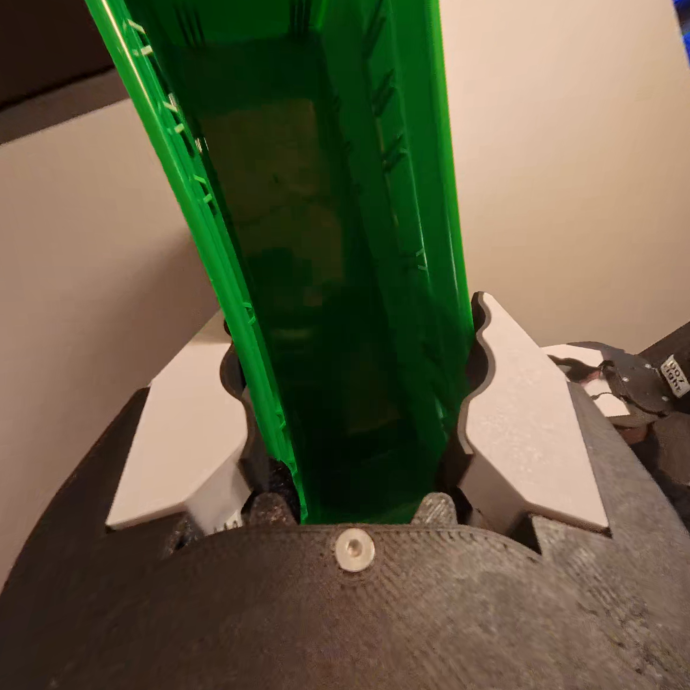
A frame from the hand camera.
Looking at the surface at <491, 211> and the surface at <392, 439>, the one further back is the surface at <491, 211>.
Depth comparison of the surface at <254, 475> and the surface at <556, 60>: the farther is the surface at <556, 60>.
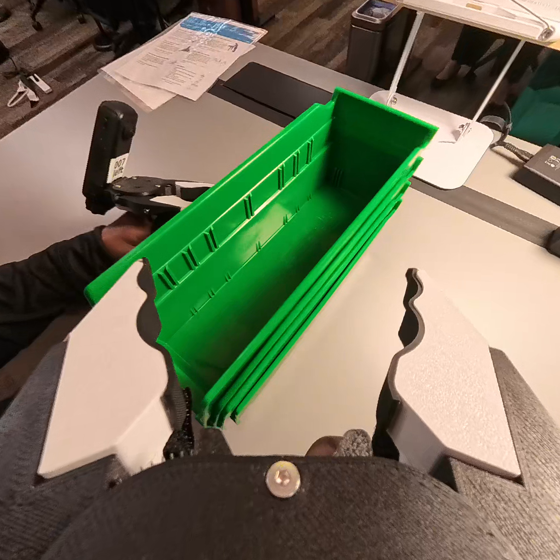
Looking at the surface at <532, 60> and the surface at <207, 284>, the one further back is the surface at <532, 60>.
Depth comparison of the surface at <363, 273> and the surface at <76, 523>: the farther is the surface at <363, 273>.
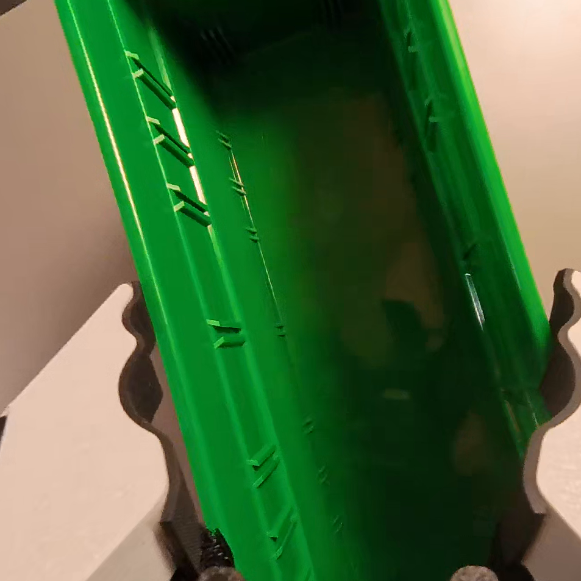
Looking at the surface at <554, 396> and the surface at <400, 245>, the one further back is the surface at <400, 245>.
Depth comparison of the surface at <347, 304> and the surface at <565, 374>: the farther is the surface at <347, 304>.
